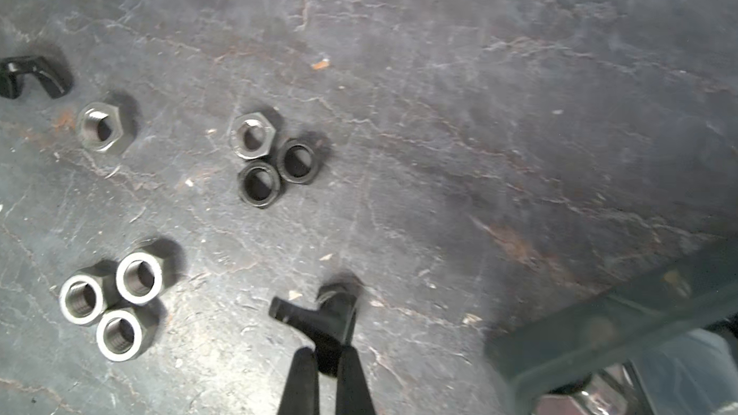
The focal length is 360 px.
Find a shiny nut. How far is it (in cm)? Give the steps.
Location: (104, 134)
Edges: (80, 141), (123, 118)
Size in the image = sqrt((123 - 80)^2 + (141 - 118)^2) = 49 px
Physical size ≈ 2.4 cm
Distance = focal length * physical size / size in the image = 360 * 2.4 / 49 = 17.6 cm
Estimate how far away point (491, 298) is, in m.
0.176
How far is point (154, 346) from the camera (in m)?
0.185
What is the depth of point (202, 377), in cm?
18.2
